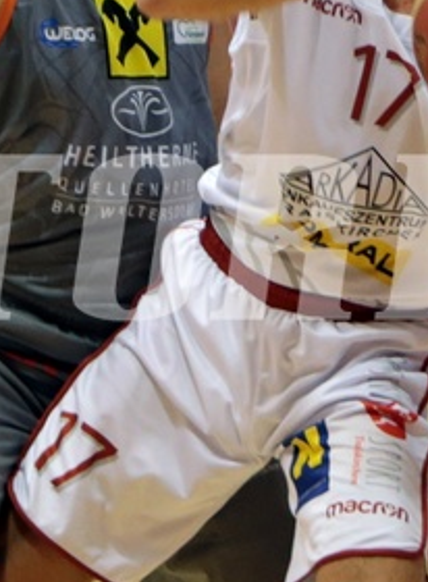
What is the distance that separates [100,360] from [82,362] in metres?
0.19

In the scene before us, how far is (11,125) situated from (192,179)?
0.41 metres

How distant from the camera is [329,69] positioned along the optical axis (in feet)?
20.9

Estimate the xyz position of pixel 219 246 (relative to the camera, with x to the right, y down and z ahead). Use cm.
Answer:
(1, -7, 669)

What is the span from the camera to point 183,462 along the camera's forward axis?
6.39m

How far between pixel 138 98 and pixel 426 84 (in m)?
1.03

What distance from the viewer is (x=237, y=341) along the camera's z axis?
6.42 m

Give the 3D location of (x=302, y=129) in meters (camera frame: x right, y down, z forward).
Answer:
(0.13, -0.24, 6.42)

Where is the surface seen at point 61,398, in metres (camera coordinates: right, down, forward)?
(-0.24, 0.16, 6.61)

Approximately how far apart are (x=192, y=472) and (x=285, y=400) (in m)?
0.18

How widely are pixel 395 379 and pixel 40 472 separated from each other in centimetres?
56

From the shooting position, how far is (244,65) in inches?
260

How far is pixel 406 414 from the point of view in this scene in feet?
20.5

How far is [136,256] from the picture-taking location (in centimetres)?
704

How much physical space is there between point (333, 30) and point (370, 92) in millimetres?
108

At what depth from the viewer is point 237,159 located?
6664 millimetres

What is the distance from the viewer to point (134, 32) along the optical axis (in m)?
7.08

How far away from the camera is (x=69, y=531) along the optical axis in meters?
6.37
